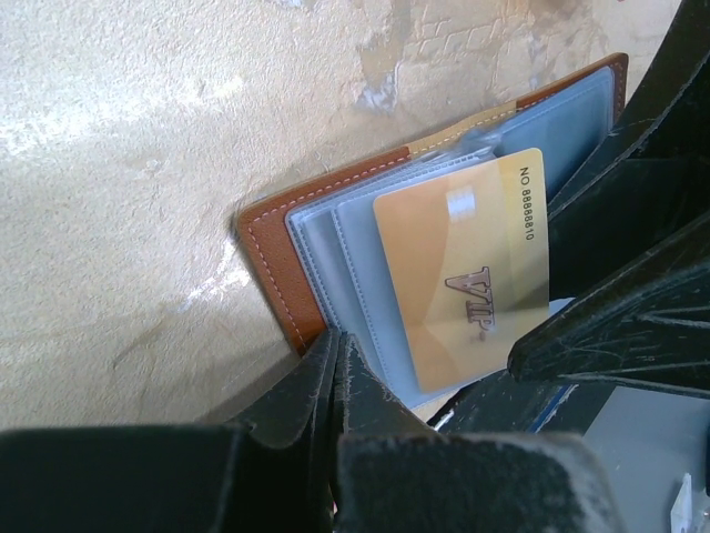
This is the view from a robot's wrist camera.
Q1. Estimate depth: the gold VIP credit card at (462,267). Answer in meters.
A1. approximately 0.143 meters

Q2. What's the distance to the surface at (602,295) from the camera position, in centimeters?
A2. approximately 11.4 centimeters

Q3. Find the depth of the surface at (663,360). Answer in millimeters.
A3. approximately 122 millimeters

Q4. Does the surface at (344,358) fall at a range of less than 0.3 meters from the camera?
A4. yes

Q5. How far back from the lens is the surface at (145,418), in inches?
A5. approximately 4.6 inches

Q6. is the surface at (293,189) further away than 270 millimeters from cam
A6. no

